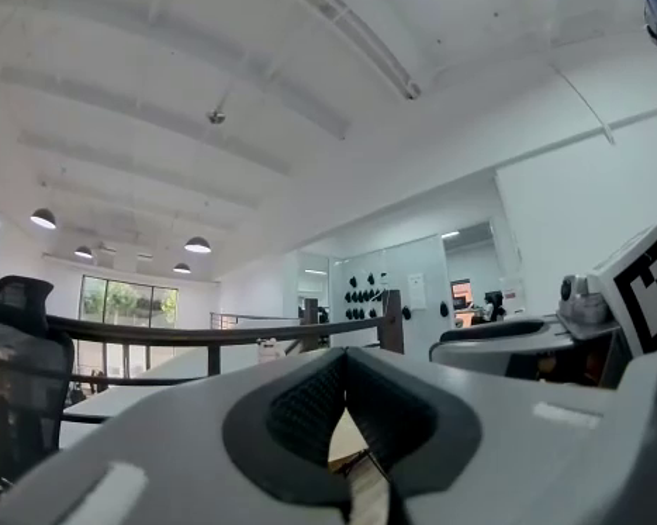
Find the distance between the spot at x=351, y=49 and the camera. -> Roughly 172.4 centimeters
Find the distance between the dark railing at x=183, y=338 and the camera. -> Roughly 89.7 centimeters
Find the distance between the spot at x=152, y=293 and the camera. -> Roughly 569.8 centimeters
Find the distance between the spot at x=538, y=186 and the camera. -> Roughly 123.8 centimeters
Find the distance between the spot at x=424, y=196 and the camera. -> Roughly 209.4 centimeters
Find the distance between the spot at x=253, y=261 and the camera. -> Roughly 499.5 centimeters
